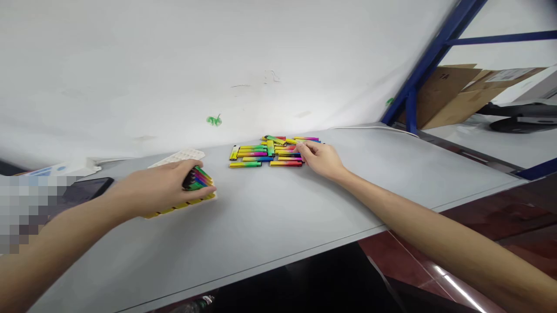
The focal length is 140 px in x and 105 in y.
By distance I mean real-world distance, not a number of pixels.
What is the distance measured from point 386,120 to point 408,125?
8.0cm

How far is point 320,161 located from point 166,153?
0.445 m

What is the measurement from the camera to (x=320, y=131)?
52.1cm

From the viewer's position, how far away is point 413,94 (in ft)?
1.503

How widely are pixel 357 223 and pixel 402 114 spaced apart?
1.916 feet

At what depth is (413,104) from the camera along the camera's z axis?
0.471 metres

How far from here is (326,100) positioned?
43.0cm

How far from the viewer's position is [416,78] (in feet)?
1.405

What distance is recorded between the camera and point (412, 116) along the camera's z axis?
486 millimetres

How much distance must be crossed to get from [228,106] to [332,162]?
1.056ft

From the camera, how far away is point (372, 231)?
0.224m

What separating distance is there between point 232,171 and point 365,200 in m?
0.291

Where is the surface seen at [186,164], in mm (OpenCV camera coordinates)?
(-159, 17, 232)

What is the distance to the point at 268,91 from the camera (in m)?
0.365

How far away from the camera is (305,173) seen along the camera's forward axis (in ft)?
1.067

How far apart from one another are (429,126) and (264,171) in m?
0.626

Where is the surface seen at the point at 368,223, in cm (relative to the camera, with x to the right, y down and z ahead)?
(14.7, 14.8, 23.4)

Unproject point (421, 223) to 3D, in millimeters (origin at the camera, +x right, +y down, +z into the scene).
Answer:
(191, 120, 189)
